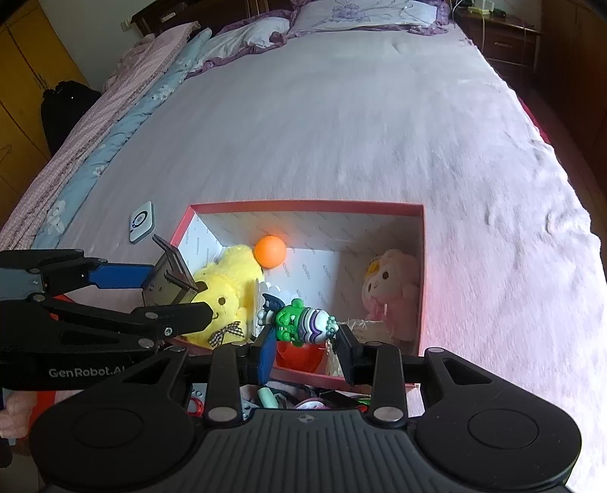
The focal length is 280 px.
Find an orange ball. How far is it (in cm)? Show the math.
Location: (270, 248)
Endpoints: (259, 263), (282, 240)
Span in the image = √((282 − 259)² + (263 − 240)²) = 33 px
Actual span ≈ 4.0 cm
Depth = focal length × actual span / span in the image = 280 × 4.0 / 33 = 33.9 cm
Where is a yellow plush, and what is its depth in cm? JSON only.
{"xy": [228, 280], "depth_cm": 30.3}
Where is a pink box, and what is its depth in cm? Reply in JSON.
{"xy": [336, 237], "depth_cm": 33.1}
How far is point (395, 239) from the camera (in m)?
0.300
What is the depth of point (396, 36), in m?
0.764
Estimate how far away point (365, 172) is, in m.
0.423
